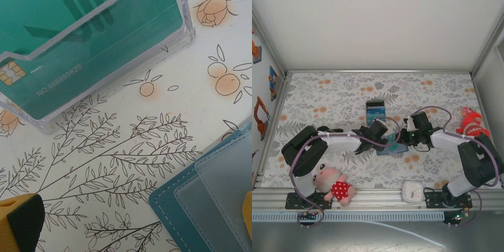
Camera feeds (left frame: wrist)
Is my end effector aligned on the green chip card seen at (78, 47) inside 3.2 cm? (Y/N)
N
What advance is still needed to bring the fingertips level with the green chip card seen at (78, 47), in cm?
Roughly 3.3 cm
